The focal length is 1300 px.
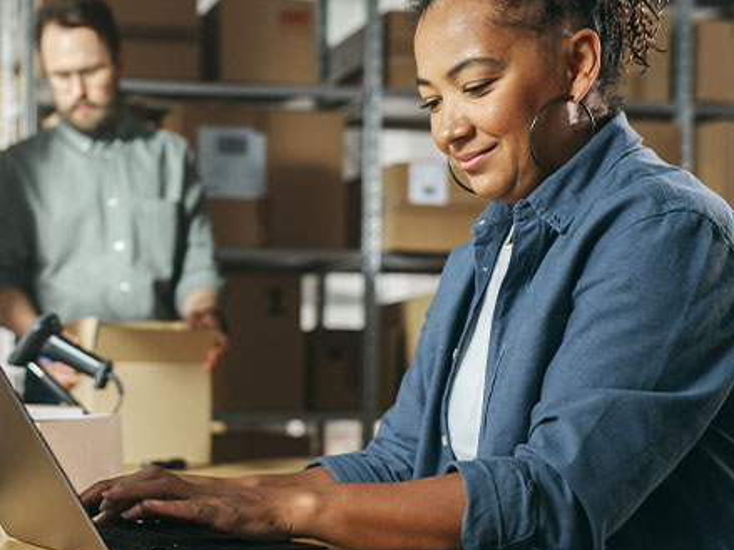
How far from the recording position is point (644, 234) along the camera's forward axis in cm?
108

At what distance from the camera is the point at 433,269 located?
3917 mm

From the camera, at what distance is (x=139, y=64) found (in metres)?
3.59

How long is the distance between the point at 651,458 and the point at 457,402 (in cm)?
31

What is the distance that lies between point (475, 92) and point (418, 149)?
19.1 feet

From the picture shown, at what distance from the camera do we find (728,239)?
109cm

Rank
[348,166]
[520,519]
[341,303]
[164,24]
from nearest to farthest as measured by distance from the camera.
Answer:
[520,519] → [164,24] → [348,166] → [341,303]

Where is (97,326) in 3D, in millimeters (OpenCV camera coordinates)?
(-440, 85, 2095)

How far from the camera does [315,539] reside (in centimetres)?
107

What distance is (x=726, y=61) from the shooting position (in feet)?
13.0

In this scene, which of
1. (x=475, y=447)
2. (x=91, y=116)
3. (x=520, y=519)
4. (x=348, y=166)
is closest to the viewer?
(x=520, y=519)

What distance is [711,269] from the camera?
1.06 m

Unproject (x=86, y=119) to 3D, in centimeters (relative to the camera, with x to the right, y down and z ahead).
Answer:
(-63, -35, 285)

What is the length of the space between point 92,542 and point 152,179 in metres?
2.09

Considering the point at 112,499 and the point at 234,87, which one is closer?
the point at 112,499

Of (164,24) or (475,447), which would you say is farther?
(164,24)

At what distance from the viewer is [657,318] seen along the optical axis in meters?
1.04

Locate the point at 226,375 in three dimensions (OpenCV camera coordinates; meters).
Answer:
(-0.40, 0.28, 3.63)

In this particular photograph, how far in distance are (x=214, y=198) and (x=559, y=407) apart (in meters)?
2.66

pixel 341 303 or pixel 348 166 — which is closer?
pixel 348 166

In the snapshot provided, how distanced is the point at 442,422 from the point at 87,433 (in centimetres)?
39

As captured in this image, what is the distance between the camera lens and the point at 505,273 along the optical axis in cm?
125

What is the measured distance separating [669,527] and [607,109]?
0.41 m
